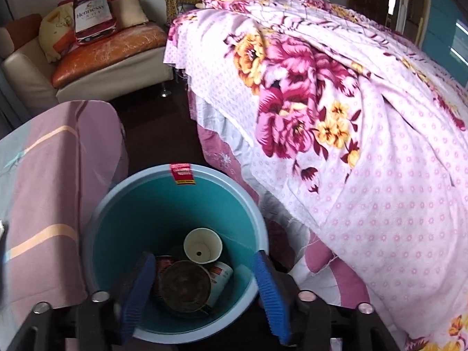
What gripper opening do I need for the paper cup at <202, 246>? Use a full sentence. -> The paper cup at <202, 246> is approximately 3.0 inches in width.
Is the teal bin at <173, 201> farther from the camera than the paper cup at <202, 246>, or is it the other way around? Use a full sentence. -> Comparing how far the teal bin at <173, 201> and the paper cup at <202, 246> are from the camera, the farther is the paper cup.
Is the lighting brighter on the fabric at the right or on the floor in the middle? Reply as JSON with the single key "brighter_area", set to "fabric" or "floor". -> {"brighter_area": "fabric"}
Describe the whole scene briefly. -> A round teal tub with a few cups and other items inside sits between two fabric-covered surfaces, one with a pink and yellow flower pattern and the other with muted stripes. A seat with an orange-brown cushion stands in the background. Two dark gripper fingers with blue pads reach in from the bottom edge.
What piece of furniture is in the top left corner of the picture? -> A cushioned chair or sofa
